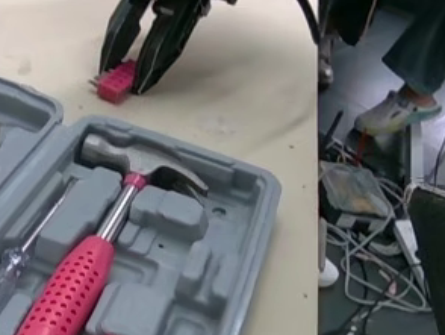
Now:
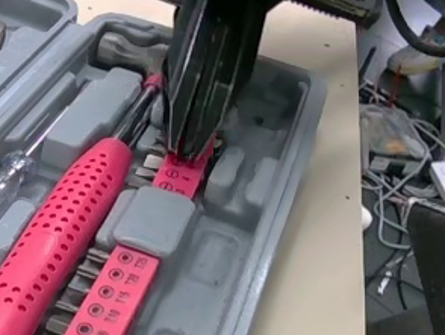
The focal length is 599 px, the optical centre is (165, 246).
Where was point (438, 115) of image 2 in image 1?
[401, 175]
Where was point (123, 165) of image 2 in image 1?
[107, 262]
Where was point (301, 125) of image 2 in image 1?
[259, 222]
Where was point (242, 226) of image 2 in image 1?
[209, 314]
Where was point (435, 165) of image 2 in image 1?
[398, 224]
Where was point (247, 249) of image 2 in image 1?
out of view
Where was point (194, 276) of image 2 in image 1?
out of view
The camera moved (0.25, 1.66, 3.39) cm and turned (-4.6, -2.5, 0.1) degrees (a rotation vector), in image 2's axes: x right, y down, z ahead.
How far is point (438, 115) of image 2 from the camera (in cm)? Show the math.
Match in image 1: (401, 175)
Lens distortion: small
Corrected for the turn = (401, 175) rotated by (4.6, 2.5, -0.1) degrees = (435, 123)
Disparity in y = 123 - 115 = 8 px, too small to triangulate
Depth by eye: about 157.0 cm
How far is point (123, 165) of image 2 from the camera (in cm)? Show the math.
Match in image 1: (107, 262)
Lens distortion: small
Corrected for the turn = (107, 262) rotated by (4.6, 2.5, -0.1) degrees = (133, 214)
Disparity in y = 214 - 165 = 49 px
Pixels from centre = 214 - 246 = -32 px
Depth = (focal length * move down - pixels from centre * move ahead) / disparity = (599 * 1.66 - (-32) * 3.39) / 49 = (994.34 - (-108.48)) / 49 = 1102.82 / 49 = 22.5 cm
